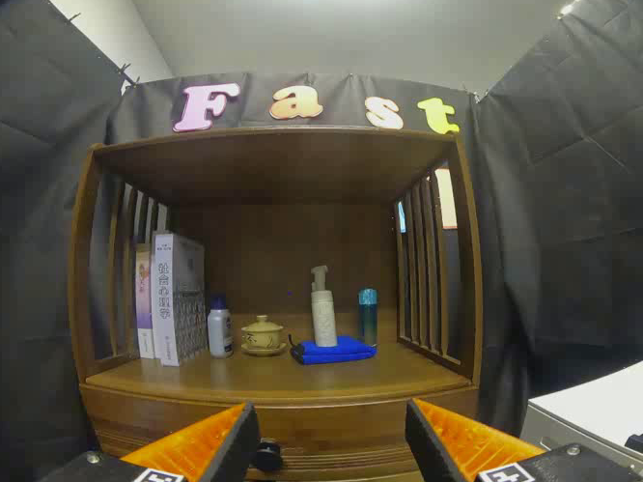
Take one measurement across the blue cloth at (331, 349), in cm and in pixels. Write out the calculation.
Real size ≈ 13.4 cm
Endpoints: (293, 353), (369, 346)
Apparent size = √((369 − 293)² + (353 − 346)²) = 76 px
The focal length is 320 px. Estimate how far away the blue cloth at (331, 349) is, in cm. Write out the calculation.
Depth = focal length × real size ÷ apparent size = 320 × 13.4 ÷ 76 = 56.4 cm
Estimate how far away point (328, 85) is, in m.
1.28
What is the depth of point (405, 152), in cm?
44.3
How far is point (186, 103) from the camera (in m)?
1.14
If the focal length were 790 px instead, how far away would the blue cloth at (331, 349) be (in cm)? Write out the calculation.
Depth = focal length × real size ÷ apparent size = 790 × 13.4 ÷ 76 = 139.3 cm
